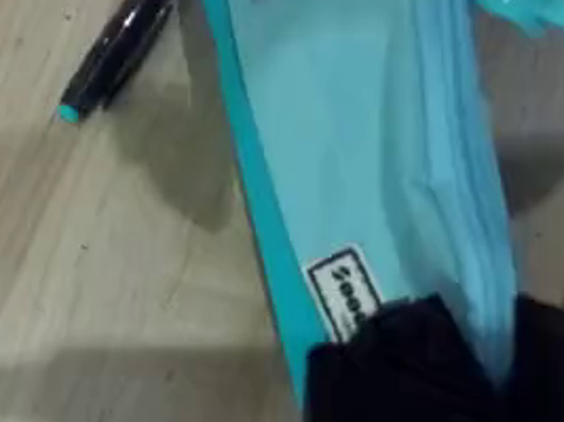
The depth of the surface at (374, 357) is 16 centimetres.
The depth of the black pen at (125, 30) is 28 centimetres.
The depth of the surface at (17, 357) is 25 centimetres.
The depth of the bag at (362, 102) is 21 centimetres.
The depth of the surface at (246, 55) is 24 centimetres.
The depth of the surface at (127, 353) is 25 centimetres.
